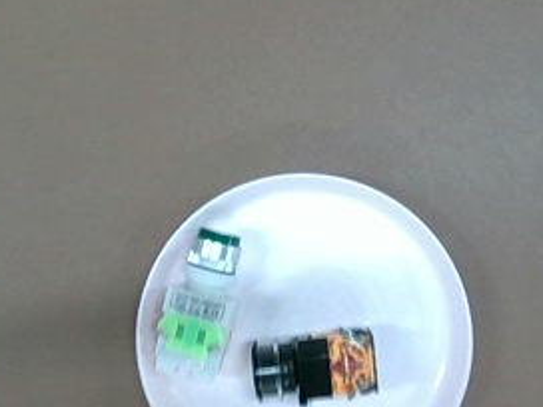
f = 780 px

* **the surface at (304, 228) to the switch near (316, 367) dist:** 79 millimeters
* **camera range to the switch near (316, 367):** 407 millimeters
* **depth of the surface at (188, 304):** 412 millimeters
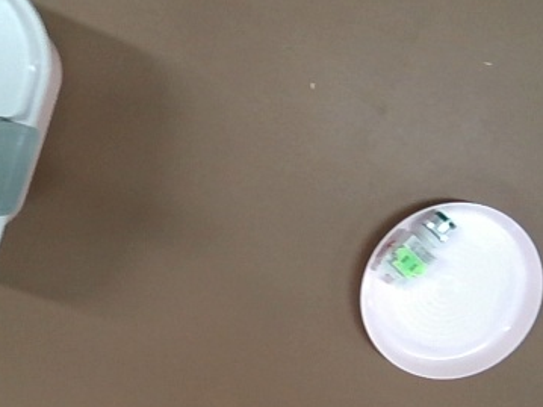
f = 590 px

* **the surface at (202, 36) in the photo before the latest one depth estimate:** 445 millimeters
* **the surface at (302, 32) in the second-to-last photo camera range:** 440 millimeters
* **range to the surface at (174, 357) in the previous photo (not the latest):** 416 millimeters
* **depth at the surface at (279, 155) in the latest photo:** 567 millimeters
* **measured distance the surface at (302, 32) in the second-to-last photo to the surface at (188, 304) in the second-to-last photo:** 161 millimeters
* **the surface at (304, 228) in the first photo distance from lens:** 434 millimeters
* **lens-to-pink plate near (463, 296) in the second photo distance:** 601 millimeters
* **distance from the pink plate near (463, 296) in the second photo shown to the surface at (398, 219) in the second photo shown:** 109 millimeters
